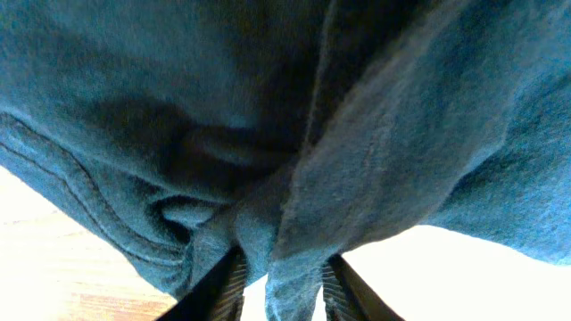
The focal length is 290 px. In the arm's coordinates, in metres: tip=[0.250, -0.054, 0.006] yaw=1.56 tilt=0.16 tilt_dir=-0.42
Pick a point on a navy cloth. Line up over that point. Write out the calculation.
Navy cloth: pixel (286, 128)
Spot straight below the gripper: (283, 263)
Gap right in the picture ≈ 0.000 m
Gap up in the picture ≈ 0.043 m
Picture right, in the arm's axes = (cos(yaw), sin(yaw)) = (cos(1.56), sin(1.56)) = (0.011, 1.000)
Picture up, in the arm's axes = (-sin(yaw), cos(yaw)) = (-1.000, 0.011)
Move = gap right × picture right + gap up × picture up = 0.000 × (0.011, 1.000) + 0.043 × (-1.000, 0.011) = (-0.043, 0.000) m
Goal = tip + move = (0.250, -0.054) + (-0.043, 0.000) = (0.207, -0.054) m
Length of the move = √((-0.043)² + 0.000²) = 0.043 m
Lined up already (within 0.02 m)? 0.043 ≥ 0.02, so no
